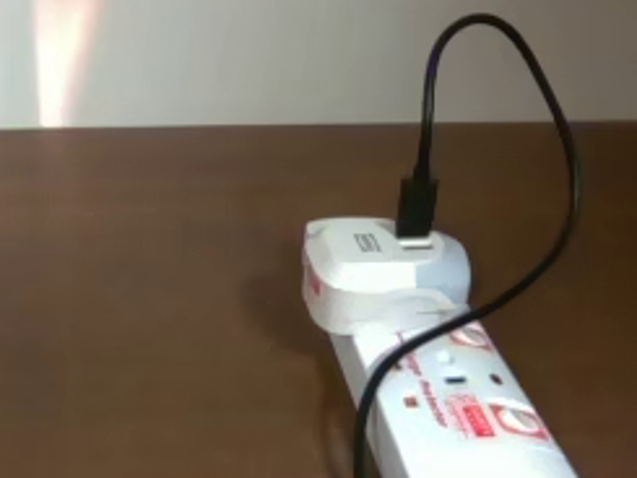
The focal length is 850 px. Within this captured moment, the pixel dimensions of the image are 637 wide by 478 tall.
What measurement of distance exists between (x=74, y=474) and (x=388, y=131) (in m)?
0.40

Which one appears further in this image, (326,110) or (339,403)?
(326,110)

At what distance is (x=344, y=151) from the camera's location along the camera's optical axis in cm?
60.8

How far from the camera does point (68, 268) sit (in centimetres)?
44.1

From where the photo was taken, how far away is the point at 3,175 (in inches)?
20.70

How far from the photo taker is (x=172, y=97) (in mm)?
605

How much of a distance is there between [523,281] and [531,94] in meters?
0.24

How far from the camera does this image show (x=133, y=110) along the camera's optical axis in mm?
603

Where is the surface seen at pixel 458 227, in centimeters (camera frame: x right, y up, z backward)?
(8.1, 0.7, -52.8)

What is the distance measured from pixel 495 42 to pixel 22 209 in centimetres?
36.6

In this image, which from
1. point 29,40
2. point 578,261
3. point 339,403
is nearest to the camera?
point 339,403

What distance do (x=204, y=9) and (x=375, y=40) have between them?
127 millimetres

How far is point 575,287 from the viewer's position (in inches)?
19.03

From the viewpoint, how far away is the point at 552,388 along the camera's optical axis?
403mm

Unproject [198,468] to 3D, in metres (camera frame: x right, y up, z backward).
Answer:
(-0.048, -0.091, -0.330)

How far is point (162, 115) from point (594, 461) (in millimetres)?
379

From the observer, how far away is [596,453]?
0.37 metres

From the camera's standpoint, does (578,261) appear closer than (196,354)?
No

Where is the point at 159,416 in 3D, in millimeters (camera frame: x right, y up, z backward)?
(-68, -75, -352)

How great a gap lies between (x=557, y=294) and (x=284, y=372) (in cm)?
16.9

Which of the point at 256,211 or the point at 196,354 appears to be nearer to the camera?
the point at 196,354

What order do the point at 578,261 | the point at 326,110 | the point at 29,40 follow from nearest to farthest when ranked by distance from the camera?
the point at 578,261 < the point at 29,40 < the point at 326,110

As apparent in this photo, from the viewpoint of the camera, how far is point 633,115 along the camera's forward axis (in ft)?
2.33
